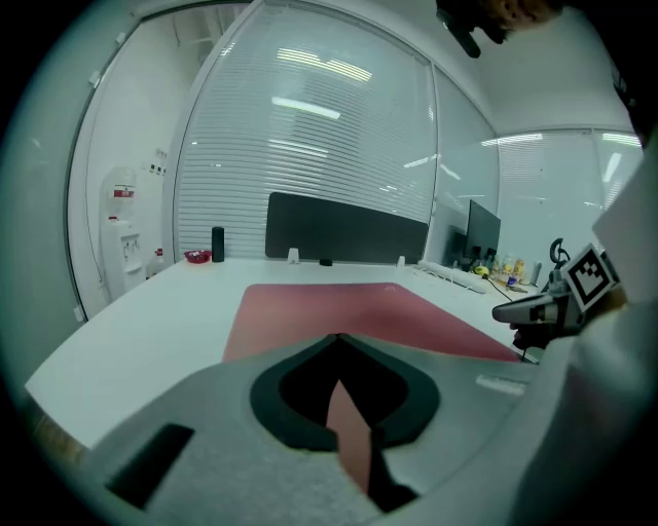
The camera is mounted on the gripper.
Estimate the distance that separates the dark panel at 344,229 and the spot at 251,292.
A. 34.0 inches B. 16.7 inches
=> B. 16.7 inches
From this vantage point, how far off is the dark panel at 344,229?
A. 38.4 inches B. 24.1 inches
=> B. 24.1 inches
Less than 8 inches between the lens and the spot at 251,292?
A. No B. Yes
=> A. No
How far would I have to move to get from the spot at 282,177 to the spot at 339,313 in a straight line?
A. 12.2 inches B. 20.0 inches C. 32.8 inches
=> B. 20.0 inches
